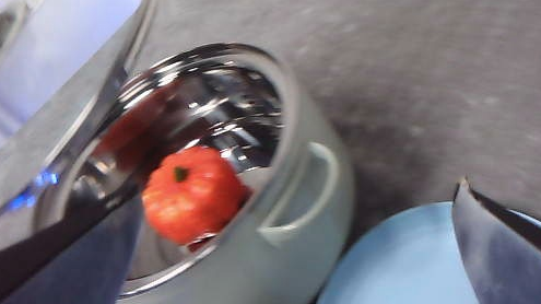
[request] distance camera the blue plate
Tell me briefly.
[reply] Seen from the camera, the blue plate lies at a depth of 36.4 cm.
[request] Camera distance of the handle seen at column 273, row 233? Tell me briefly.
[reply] The handle seen at column 273, row 233 has a depth from the camera of 30.6 cm.
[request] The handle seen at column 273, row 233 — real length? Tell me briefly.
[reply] Along its longest axis, the handle seen at column 273, row 233 measures 7.0 cm.
